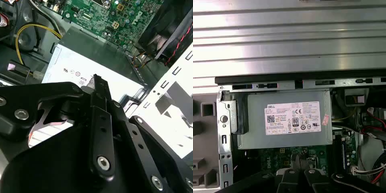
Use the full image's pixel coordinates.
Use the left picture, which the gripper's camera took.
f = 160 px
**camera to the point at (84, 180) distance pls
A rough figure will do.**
~6 centimetres

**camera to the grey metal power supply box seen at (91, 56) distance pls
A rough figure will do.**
~22 centimetres

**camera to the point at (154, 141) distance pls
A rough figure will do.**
~10 centimetres

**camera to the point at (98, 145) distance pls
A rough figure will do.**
~7 centimetres

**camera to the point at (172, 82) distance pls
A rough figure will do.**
~21 centimetres

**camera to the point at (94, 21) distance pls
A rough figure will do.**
~31 centimetres

